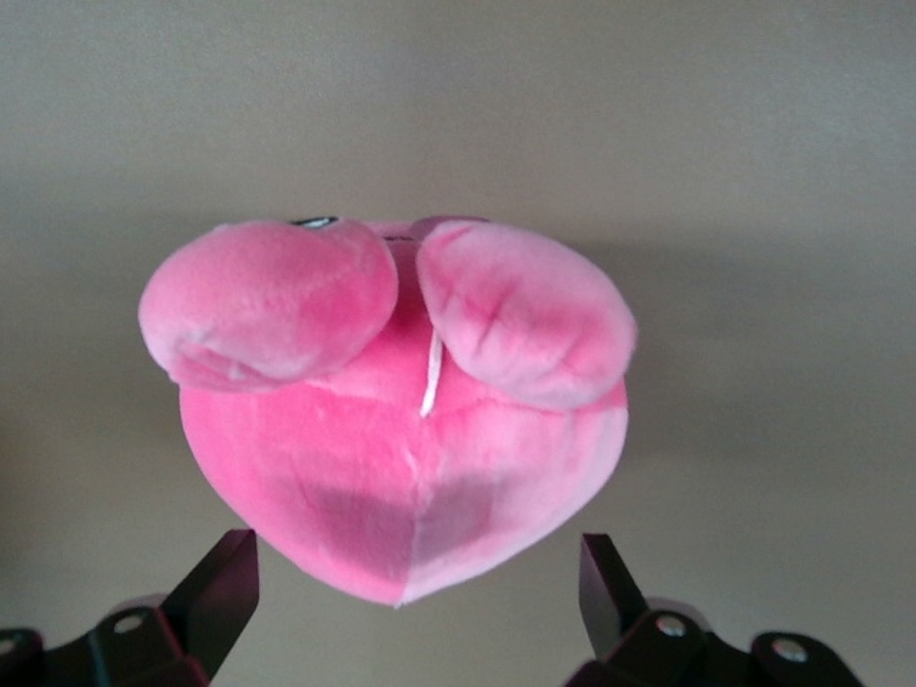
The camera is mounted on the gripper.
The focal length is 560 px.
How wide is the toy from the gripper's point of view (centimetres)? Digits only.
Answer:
15.5
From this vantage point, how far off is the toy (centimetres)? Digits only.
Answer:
15.6
